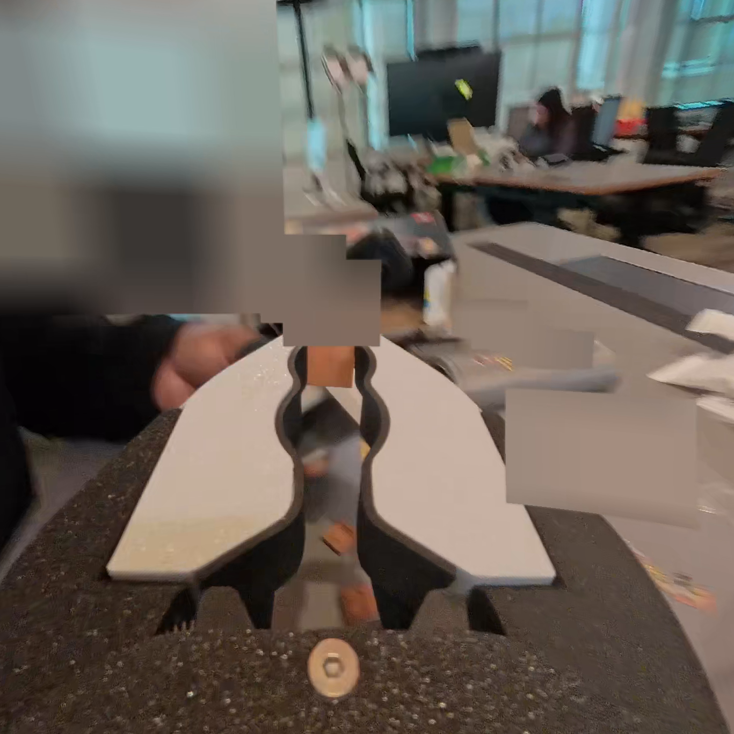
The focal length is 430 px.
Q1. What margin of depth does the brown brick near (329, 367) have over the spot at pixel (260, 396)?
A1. 3.1 cm

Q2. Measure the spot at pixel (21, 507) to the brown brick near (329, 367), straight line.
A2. 27.5 cm

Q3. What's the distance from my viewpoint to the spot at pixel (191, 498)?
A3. 7.2 cm

